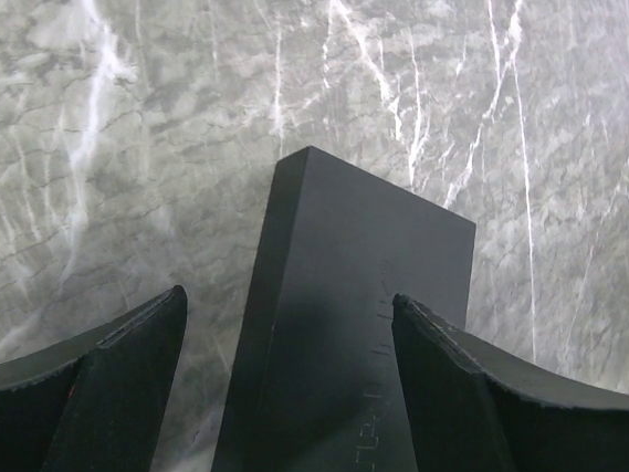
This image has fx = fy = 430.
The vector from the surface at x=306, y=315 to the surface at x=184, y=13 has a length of 12.2 cm.
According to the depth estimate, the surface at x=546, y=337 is 28.1 cm from the camera.
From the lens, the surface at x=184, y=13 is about 16.5 cm away.
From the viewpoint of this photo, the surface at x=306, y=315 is 15.1 cm away.
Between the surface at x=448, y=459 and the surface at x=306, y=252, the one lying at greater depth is the surface at x=306, y=252.
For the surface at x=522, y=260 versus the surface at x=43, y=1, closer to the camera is the surface at x=43, y=1.
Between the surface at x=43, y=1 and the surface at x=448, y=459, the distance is 17.6 cm.
